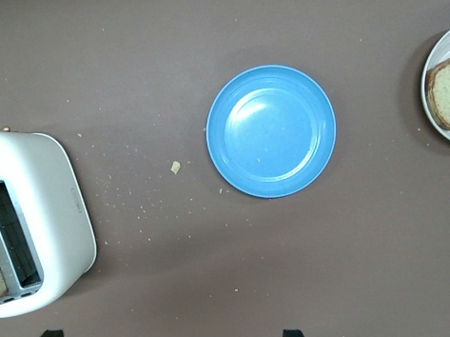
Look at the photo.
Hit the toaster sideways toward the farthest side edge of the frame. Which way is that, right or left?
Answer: Right
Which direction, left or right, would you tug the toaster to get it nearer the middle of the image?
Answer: Right
